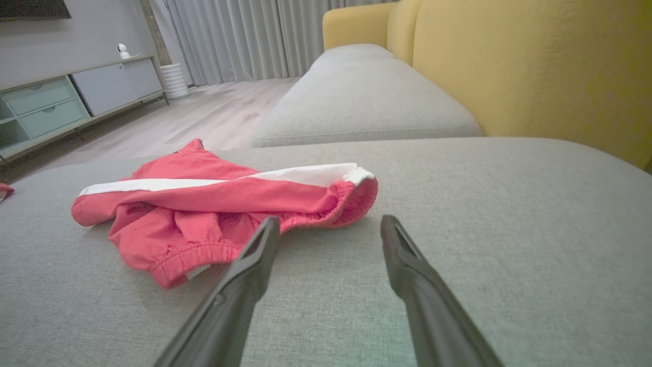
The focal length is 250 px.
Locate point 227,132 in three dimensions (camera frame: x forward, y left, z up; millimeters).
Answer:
(1699, 672, 485)

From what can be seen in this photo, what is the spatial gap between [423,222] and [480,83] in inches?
22.29

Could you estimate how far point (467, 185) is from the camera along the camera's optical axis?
0.867 feet

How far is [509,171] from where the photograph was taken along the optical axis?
0.940ft

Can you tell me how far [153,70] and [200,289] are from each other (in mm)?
3167

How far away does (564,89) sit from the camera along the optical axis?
421 millimetres

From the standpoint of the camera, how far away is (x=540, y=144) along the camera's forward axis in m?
0.358

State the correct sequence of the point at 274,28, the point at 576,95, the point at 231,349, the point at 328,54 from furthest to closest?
the point at 274,28
the point at 328,54
the point at 576,95
the point at 231,349

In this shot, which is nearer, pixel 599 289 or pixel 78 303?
pixel 599 289

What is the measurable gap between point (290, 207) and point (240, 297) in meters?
0.131

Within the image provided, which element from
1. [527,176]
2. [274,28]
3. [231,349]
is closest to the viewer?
[231,349]

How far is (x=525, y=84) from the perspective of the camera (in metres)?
0.458

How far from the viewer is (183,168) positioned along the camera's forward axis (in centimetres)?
28.6

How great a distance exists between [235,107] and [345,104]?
2000 millimetres

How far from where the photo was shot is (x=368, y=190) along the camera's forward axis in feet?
0.657

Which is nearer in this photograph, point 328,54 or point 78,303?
point 78,303

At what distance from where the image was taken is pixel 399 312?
6.33 inches

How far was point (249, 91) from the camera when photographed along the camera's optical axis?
2840 mm

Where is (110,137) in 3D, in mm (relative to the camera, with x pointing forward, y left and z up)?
(1925, 1696, 522)

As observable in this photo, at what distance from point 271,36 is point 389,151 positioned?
364.4cm

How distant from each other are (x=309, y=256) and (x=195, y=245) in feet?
0.273

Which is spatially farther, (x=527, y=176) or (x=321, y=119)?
(x=321, y=119)

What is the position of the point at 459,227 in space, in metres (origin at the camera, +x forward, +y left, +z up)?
(0.214, -0.114, -0.020)
